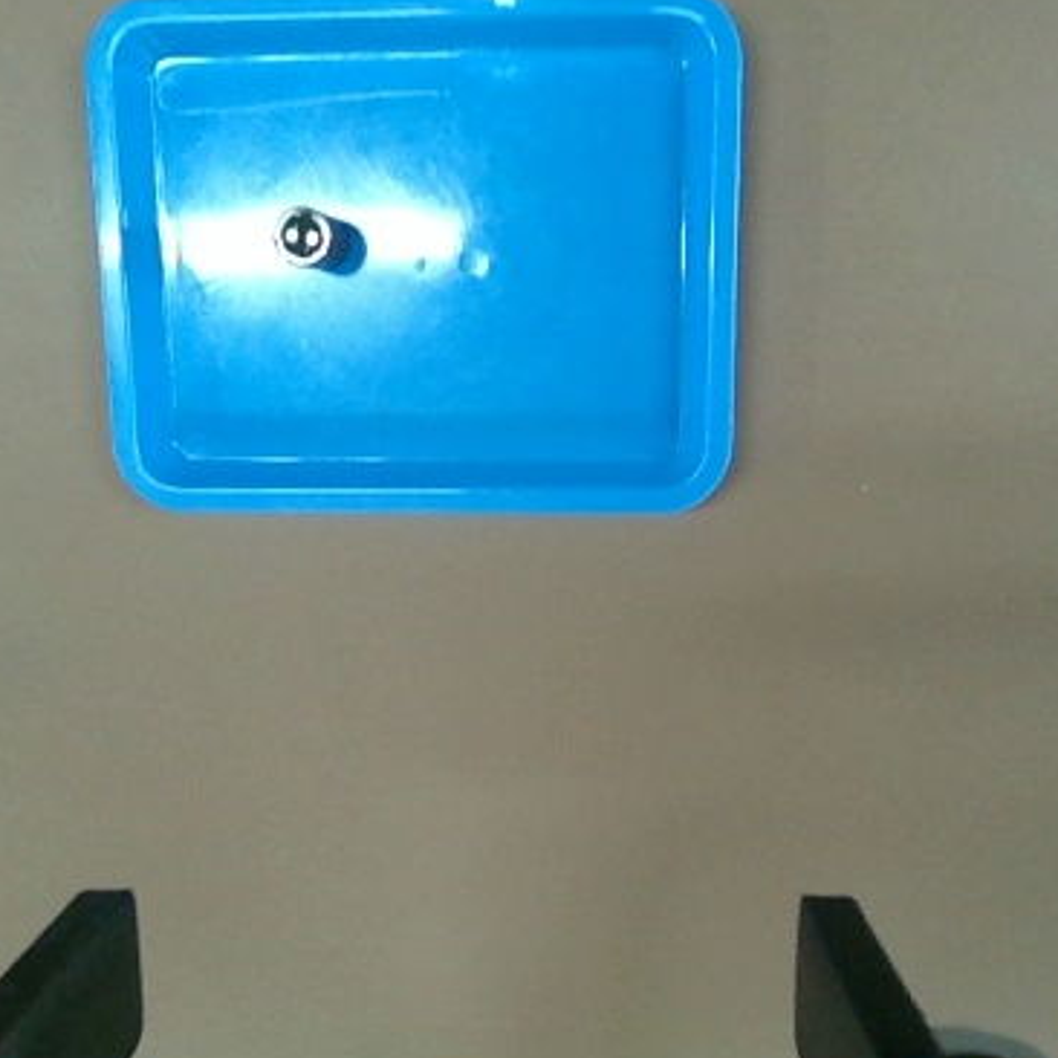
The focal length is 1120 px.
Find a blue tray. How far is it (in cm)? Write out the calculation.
Pixel: (417, 232)
Edges: (99, 248), (735, 248)
Apparent size = 735 − 99 = 636 px
True size ≈ 33.2 cm
Distance from the camera = focal length × true size / apparent size = 1120 × 33.2 / 636 = 58.5 cm
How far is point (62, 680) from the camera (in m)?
0.665
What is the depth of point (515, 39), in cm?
57.5
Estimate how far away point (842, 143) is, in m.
0.583
